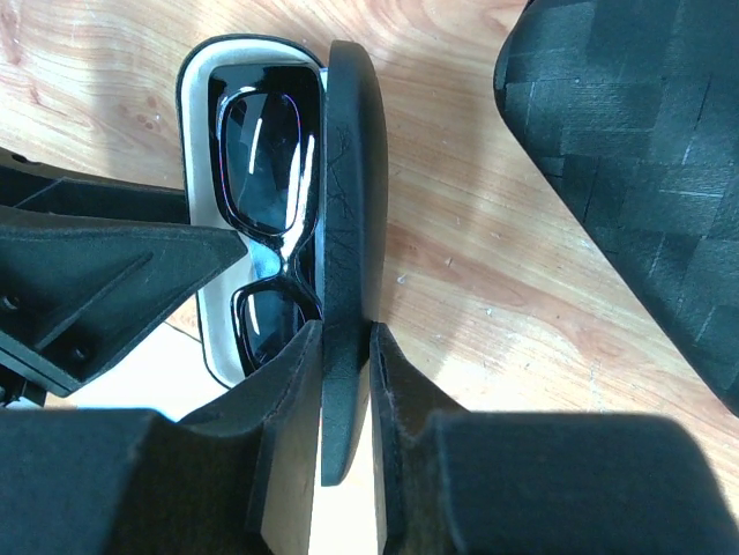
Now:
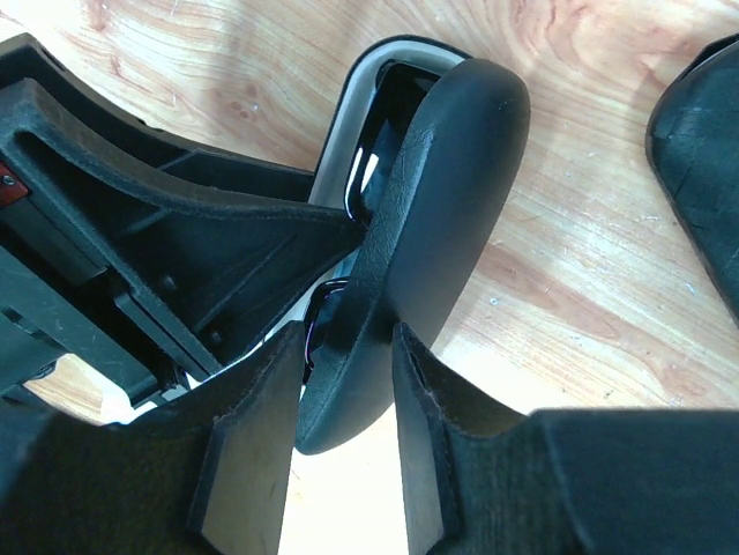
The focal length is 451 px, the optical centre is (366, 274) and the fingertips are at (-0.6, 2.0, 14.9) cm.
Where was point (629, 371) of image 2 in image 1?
[544, 338]
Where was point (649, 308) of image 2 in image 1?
[549, 269]
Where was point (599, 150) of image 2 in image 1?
[470, 113]
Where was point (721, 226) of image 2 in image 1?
[567, 170]
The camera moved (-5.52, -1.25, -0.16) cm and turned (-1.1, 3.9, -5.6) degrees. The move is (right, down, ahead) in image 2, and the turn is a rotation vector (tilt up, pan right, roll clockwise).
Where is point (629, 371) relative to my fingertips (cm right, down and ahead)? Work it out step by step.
Same point in image 1: (544, 338)
Lens distortion: small
Corrected for the turn = (544, 338) rotated by (1.1, -3.9, 5.6) degrees = (503, 343)
Parallax in x = 503 - 629 = -126 px
Pixels from centre = 503 - 366 = 137 px
Depth = (focal length * move right - pixels from centre * move ahead) / parallax = (451 * (-5.52) - 137 * (-0.16)) / (-126) = (-2489.52 - (-21.92)) / (-126) = -2467.6 / (-126) = 19.6 cm
Right of the camera: about 11.6 cm
Down from the camera: about 4.3 cm
From the fingertips = (right, down, depth) - fingertips = (11.6, 4.3, 19.6) - (-0.6, 2.0, 14.9) = (12.2, 2.3, 4.7) cm
Would the fingertips close on that exact spot? no
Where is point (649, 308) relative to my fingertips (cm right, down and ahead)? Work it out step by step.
Same point in image 1: (549, 269)
Lens distortion: small
Corrected for the turn = (549, 269) rotated by (1.1, -3.9, 5.6) degrees = (514, 277)
Parallax in x = 514 - 649 = -135 px
Pixels from centre = 514 - 366 = 148 px
Depth = (focal length * move right - pixels from centre * move ahead) / parallax = (451 * (-5.52) - 148 * (-0.16)) / (-135) = (-2489.52 - (-23.68)) / (-135) = -2465.84 / (-135) = 18.3 cm
Right of the camera: about 11.7 cm
Down from the camera: about 1.4 cm
From the fingertips = (right, down, depth) - fingertips = (11.7, 1.4, 18.3) - (-0.6, 2.0, 14.9) = (12.3, -0.6, 3.4) cm
Would the fingertips close on that exact spot? no
